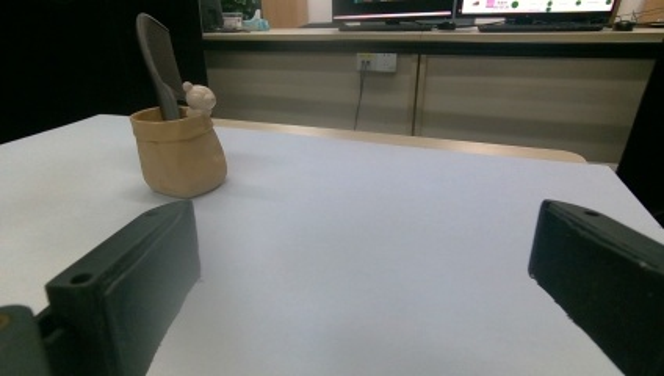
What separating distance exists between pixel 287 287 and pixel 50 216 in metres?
0.25

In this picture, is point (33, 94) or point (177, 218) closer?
point (177, 218)

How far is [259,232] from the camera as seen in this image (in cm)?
28.2

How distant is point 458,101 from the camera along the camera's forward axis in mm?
1432

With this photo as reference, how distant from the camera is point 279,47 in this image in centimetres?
157.8

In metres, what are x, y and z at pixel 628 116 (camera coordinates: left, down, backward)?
(-1.081, -0.257, -1.228)

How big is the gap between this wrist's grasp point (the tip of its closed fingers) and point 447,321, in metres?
0.13

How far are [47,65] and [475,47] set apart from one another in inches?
56.50

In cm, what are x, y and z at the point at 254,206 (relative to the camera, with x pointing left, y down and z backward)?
(7.3, 1.8, -32.2)

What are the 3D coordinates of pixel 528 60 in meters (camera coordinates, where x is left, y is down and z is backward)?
(-0.741, -0.477, -1.270)

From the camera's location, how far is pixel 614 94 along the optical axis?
121.5 centimetres

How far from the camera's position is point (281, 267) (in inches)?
9.60

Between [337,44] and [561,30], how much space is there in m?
0.85

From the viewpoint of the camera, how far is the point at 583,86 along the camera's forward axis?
1.24 m

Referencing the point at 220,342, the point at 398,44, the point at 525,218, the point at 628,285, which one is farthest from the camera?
the point at 398,44

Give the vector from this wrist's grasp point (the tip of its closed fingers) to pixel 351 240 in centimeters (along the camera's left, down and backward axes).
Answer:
(-0.7, 3.5, -15.7)

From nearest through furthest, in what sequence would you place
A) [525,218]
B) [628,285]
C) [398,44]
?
[628,285] < [525,218] < [398,44]

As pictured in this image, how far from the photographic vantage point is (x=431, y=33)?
4.401 ft

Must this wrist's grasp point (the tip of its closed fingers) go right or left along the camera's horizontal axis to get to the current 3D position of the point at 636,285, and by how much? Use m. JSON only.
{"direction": "right", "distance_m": 0.046}

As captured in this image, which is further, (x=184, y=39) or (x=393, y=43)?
(x=393, y=43)

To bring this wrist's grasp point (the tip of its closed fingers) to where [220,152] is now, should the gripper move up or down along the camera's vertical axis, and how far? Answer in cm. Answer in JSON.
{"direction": "up", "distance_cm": 4.2}

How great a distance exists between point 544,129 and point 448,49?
0.50 m

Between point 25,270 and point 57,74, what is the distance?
1.04 m

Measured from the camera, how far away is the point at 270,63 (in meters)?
1.63

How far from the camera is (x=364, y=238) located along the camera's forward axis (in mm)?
270

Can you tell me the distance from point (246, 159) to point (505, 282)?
0.31 meters

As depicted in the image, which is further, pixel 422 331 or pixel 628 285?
pixel 422 331
